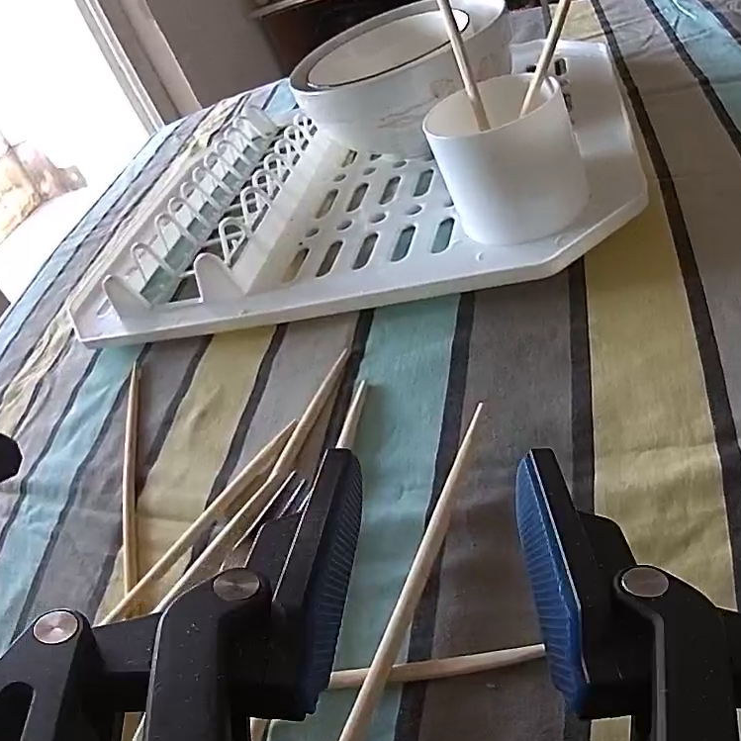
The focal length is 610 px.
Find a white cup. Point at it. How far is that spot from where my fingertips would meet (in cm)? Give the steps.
Where the fingertips would meet: pixel (438, 483), depth ≈ 12.9 cm
White cup: pixel (517, 180), depth ≈ 26.2 cm
Forward = object depth − fingertip depth = 26.2 − 12.9 = 13.3 cm
Right of the fingertips ≈ 3.6 cm
Down from the fingertips ≈ -9.6 cm
Distance = √(forward² + right² + down²) = √(13.3² + 3.6² + (-9.6)²) = 16.8 cm
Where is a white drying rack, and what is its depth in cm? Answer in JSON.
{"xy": [281, 226], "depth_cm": 37.9}
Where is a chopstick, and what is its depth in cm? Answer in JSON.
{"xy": [429, 547], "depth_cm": 19.5}
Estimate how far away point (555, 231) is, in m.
0.278
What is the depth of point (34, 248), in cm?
279.2
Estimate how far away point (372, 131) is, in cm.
35.7
